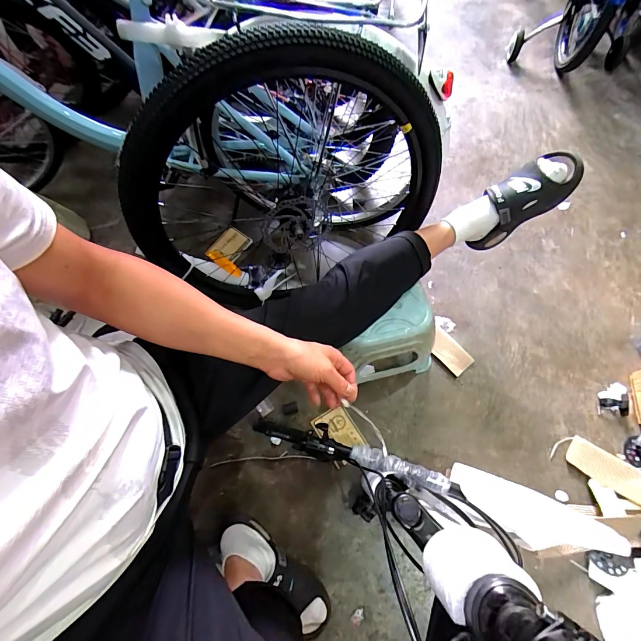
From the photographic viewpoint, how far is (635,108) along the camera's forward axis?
1.48 meters

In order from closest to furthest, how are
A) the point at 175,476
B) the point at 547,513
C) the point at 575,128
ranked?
the point at 175,476, the point at 547,513, the point at 575,128

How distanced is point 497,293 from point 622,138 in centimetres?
92.7

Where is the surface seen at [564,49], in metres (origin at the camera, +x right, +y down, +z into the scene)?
(1.116, -1.236, 1.570)

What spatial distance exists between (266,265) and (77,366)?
822 mm

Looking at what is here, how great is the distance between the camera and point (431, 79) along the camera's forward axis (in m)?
0.63

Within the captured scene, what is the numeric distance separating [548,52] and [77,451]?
2282mm

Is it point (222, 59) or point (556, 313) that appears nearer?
point (222, 59)

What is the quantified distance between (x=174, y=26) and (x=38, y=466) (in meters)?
0.66

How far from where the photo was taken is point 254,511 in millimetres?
794

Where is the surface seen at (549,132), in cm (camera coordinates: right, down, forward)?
(84.1, -69.3, 126.5)

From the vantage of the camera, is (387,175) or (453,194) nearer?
(387,175)

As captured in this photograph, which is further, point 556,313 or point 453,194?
point 453,194

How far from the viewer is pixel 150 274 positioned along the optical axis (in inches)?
16.40

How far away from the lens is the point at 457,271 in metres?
1.07

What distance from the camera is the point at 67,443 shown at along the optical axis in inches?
11.11

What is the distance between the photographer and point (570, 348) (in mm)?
946

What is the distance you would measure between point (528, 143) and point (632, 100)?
69.5cm

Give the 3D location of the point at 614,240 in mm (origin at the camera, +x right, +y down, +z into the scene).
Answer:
(933, -253, 1091)

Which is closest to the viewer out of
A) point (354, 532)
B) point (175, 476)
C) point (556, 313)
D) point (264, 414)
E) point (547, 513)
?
point (175, 476)

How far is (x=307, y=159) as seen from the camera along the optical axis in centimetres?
81.6

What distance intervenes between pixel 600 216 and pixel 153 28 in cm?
134.8

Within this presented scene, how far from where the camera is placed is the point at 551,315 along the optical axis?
3.234ft
